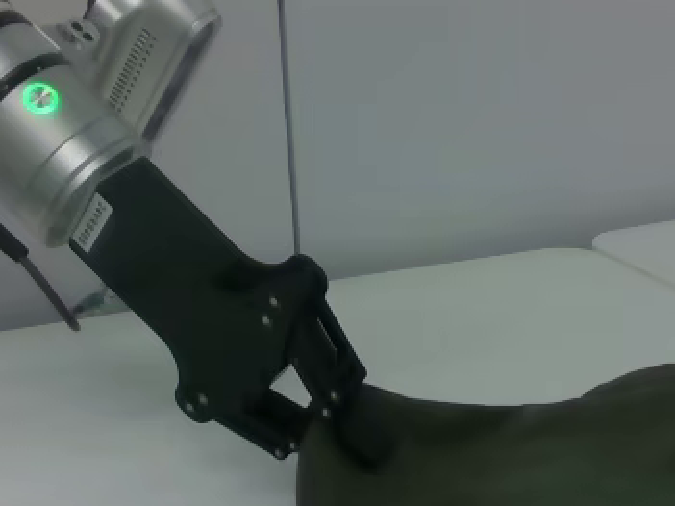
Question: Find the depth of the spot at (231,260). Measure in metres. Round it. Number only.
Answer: 0.45

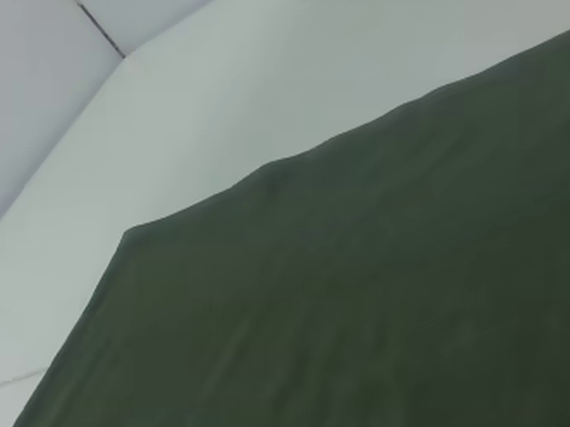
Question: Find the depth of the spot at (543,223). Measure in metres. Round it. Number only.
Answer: 0.43

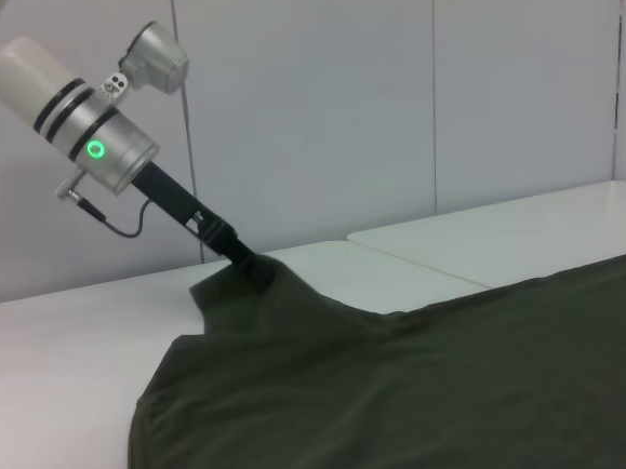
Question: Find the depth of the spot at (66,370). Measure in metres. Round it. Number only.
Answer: 0.55

